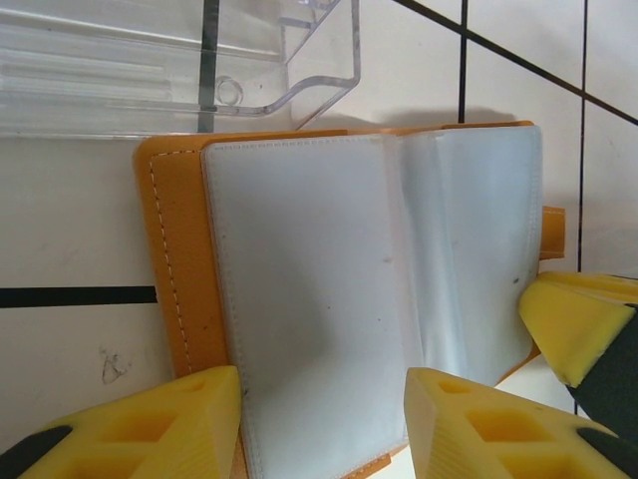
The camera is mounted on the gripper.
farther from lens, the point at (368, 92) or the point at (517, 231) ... the point at (517, 231)
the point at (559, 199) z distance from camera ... 0.193 m
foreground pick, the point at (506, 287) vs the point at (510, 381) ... the point at (506, 287)
